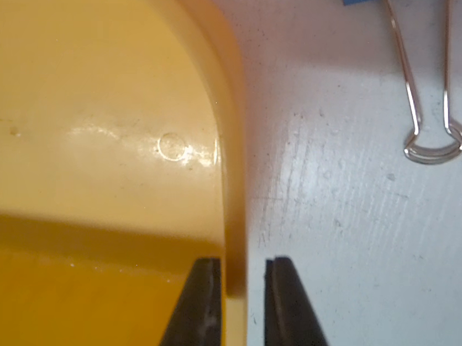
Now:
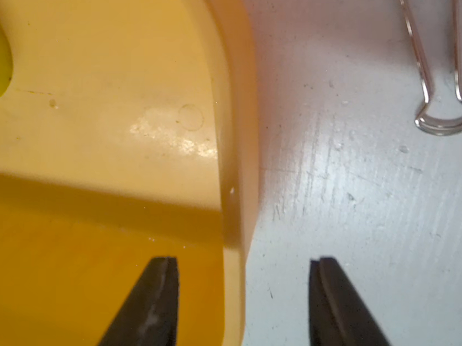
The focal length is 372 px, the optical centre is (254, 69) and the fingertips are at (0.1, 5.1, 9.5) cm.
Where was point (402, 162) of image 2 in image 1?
[389, 189]
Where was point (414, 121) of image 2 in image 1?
[403, 150]
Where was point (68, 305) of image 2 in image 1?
out of view
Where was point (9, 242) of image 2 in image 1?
out of view
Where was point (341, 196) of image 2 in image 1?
[328, 223]
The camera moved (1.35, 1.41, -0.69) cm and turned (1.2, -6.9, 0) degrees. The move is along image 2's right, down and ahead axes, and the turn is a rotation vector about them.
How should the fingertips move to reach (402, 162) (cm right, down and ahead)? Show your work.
Same point in image 1: (389, 189)
Lens distortion: small
With the camera's turn undone = (389, 189) rotated by (-1.2, 6.9, 0) degrees = (444, 204)
Disparity in x = 444 - 402 = 42 px
Pixels from centre = 444 - 254 = 190 px
Depth = (focal length * move right - pixels from centre * move ahead) / disparity = (372 * 1.35 - 190 * (-0.69)) / 42 = (502.2 - (-131.1)) / 42 = 633.3 / 42 = 15.1 cm
Right of the camera ≈ 6.0 cm
Down from the camera ≈ 3.5 cm
From the fingertips = (right, down, depth) - fingertips = (6.0, 3.5, 15.1) - (0.1, 5.1, 9.5) = (5.9, -1.6, 5.6) cm
Would closing now pinch that exact spot? no
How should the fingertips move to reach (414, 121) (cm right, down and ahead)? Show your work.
Same point in image 1: (403, 150)
Lens distortion: small
With the camera's turn undone = (403, 150) rotated by (-1.2, 6.9, 0) degrees = (459, 163)
Disparity in x = 459 - 414 = 45 px
Pixels from centre = 459 - 254 = 205 px
Depth = (focal length * move right - pixels from centre * move ahead) / disparity = (372 * 1.35 - 205 * (-0.69)) / 45 = (502.2 - (-141.45)) / 45 = 643.65 / 45 = 14.3 cm
Right of the camera = (x - centre x) * depth / focal length = (414 - 254) * 14.3 / 372 = 6.2 cm
Down from the camera = (y - centre y) * depth / focal length = (121 - 69) * 14.3 / 372 = 2.0 cm
From the fingertips = (right, down, depth) - fingertips = (6.2, 2.0, 14.3) - (0.1, 5.1, 9.5) = (6.1, -3.1, 4.8) cm
Would closing now pinch that exact spot? no
